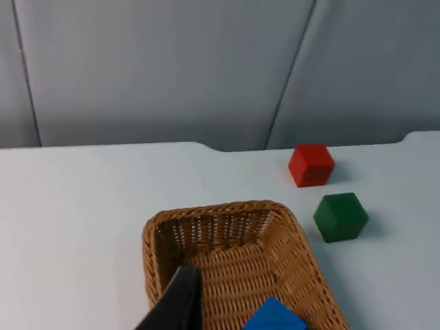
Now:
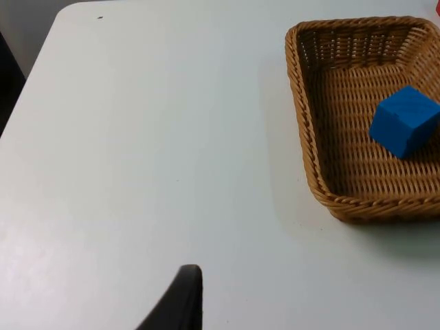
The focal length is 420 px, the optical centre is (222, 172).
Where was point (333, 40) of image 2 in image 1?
[193, 227]
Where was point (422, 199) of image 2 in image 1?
out of view
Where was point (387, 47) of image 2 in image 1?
[247, 228]
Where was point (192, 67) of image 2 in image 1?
[31, 255]
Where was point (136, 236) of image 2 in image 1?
out of view
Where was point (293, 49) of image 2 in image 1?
[151, 252]
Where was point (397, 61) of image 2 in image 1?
[257, 240]
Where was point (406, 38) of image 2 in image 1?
[265, 220]
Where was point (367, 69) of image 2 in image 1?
[229, 251]
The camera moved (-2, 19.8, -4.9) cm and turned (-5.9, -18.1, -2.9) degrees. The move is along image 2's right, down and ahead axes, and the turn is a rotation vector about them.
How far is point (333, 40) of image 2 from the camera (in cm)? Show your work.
In image 1: (193, 227)
Lens distortion: small
Without the rotation = (193, 227) rotated by (5.9, 18.1, 2.9) degrees = (326, 186)
Parallax in y = 186 - 40 = 146 px
Pixels from centre = 186 - 172 = 14 px
Depth = (focal length * move down - pixels from centre * move ahead) / parallax = (420 * 19.8 - 14 * (-4.9)) / 146 = (8316 - (-68.6)) / 146 = 8384.6 / 146 = 57.4 cm
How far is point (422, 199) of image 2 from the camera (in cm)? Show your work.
In image 1: out of view, so can't triangulate
Depth ~ 40.0 cm
